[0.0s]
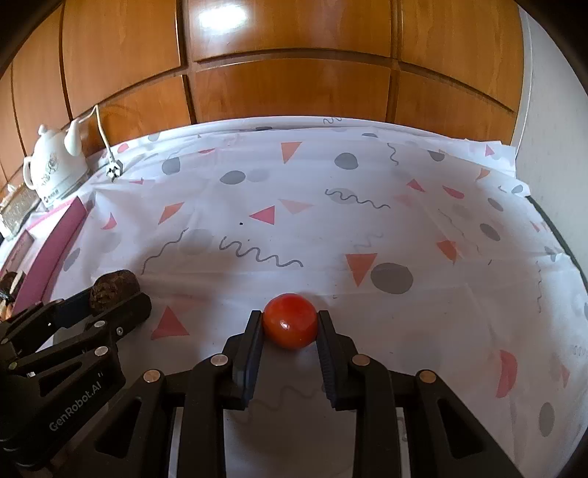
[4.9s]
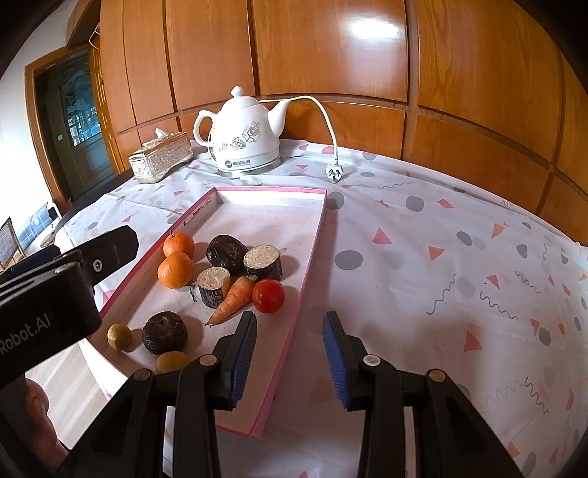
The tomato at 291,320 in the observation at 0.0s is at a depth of 11 cm.
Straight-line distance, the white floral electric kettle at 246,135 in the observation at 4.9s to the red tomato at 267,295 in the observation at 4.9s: 35 cm.
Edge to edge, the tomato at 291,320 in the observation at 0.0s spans 3 cm.
